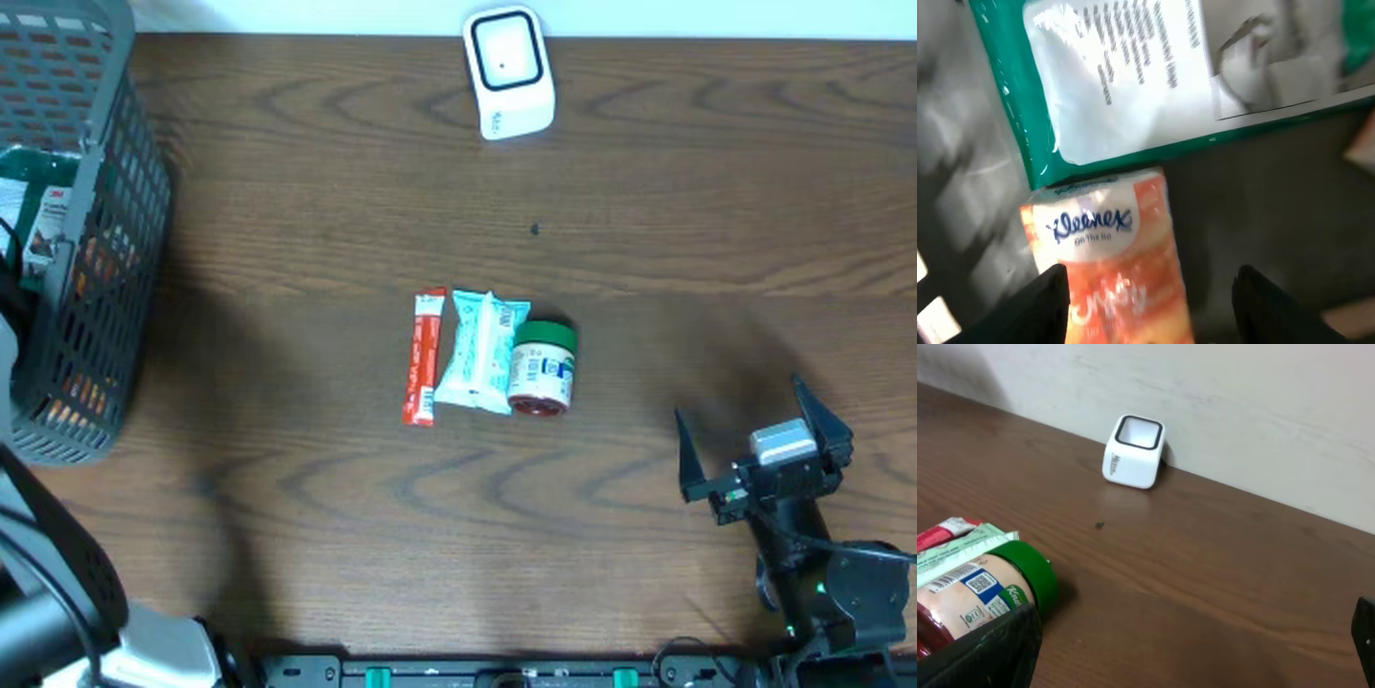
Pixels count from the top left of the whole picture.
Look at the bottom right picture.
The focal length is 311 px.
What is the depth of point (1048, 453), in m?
0.537
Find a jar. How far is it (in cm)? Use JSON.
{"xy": [975, 594], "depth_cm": 20.2}
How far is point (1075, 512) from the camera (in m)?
0.410
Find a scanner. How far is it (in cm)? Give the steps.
Location: (1135, 451)
Opposite edges: (1106, 444), (1160, 457)
Span in the image = √((1160 − 1106)² + (457 − 444)²) = 56 px
Actual span ≈ 8.4 cm
Depth = focal length × actual span / span in the image = 311 × 8.4 / 56 = 46.6 cm
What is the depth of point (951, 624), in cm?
18.6
